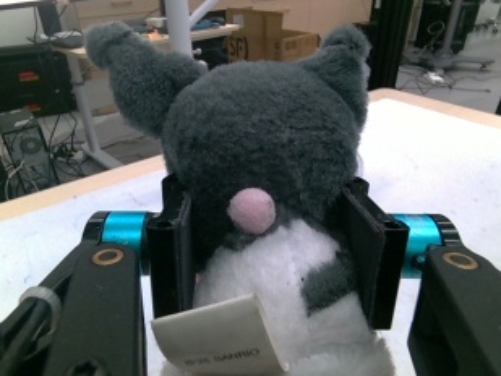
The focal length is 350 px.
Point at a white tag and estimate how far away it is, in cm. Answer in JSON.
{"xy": [213, 337], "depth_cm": 6.8}
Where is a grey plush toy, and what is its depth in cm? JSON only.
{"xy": [256, 122], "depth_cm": 8.5}
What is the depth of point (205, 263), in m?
0.090
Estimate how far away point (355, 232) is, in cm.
8.5
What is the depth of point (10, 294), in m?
0.295
